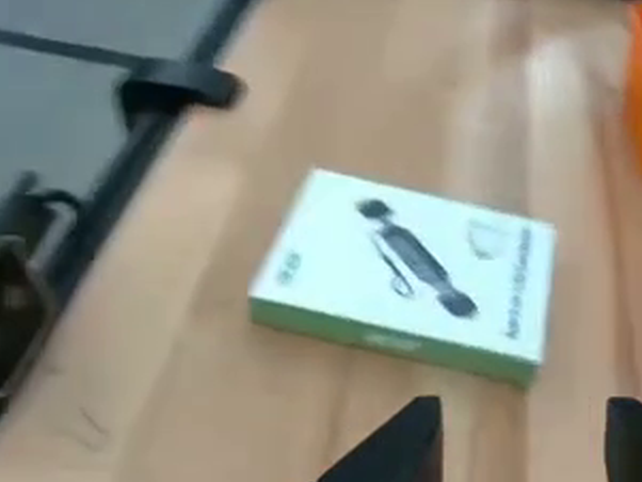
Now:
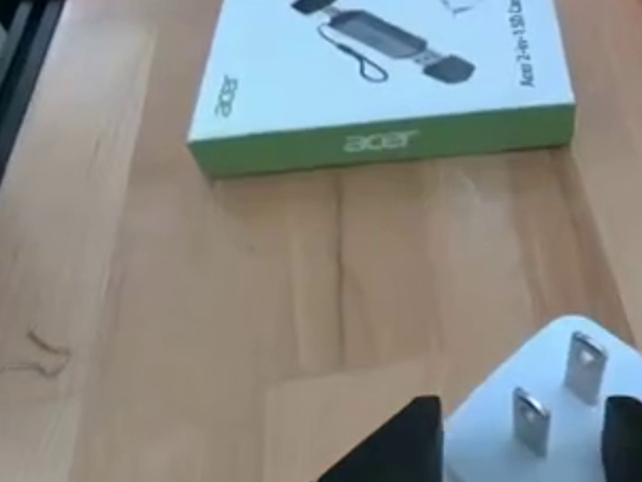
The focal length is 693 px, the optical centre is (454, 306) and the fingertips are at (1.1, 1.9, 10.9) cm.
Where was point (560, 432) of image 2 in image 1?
out of view
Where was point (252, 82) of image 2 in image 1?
[312, 263]
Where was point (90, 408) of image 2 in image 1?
out of view
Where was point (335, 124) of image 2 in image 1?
[364, 321]
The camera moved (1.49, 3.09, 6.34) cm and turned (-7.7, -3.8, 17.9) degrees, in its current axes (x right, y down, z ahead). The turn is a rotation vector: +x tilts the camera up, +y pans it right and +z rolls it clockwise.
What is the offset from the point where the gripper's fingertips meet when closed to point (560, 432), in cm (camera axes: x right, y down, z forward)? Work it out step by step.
Match in image 1: out of view, so can't triangulate
Depth ≈ 11.6 cm
Right of the camera = (x − centre x) × depth / focal length = (560 − 454) × 11.6 / 693 = 1.8 cm
Down from the camera = (y − centre y) × depth / focal length = (432 − 306) × 11.6 / 693 = 2.1 cm
From the fingertips = (right, down, depth) − fingertips = (1.8, 2.1, 11.6) − (1.1, 1.9, 10.9) = (0.7, 0.2, 0.7) cm
Between the fingers? maybe
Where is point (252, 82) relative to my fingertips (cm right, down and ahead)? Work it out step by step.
Match in image 1: (312, 263)
Lens distortion: small
With the camera's turn undone = (312, 263) rotated by (7.7, 3.8, -17.9) degrees = (336, 210)
Disparity in y = 210 − 82 = 128 px
Pixels from centre = 210 − 306 = -96 px
Depth = (focal length × move down − pixels from centre × move ahead) / disparity = (693 × 3.09 − (-96) × 6.34) / 128 = (2141.37 − (-608.64)) / 128 = 2750.01 / 128 = 21.5 cm
Right of the camera = (x − centre x) × depth / focal length = (252 − 454) × 21.5 / 693 = -6.3 cm
Down from the camera = (y − centre y) × depth / focal length = (82 − 306) × 21.5 / 693 = -6.9 cm
From the fingertips = (right, down, depth) − fingertips = (-6.3, -6.9, 21.5) − (1.1, 1.9, 10.9) = (-7.4, -8.8, 10.6) cm
Between the fingers? no
